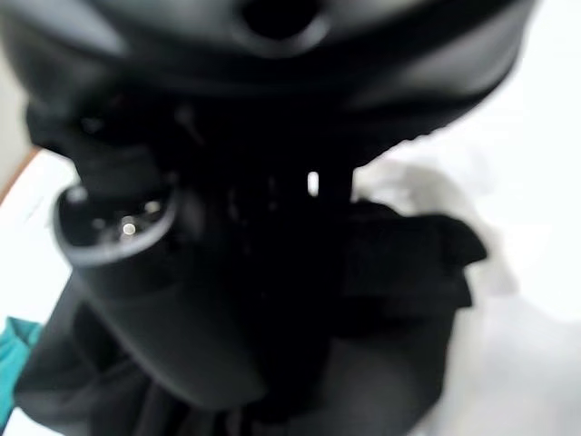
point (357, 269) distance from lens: 9 cm.
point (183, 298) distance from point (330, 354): 6 cm.
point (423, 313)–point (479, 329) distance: 6 cm.
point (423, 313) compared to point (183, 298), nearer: Point (183, 298).
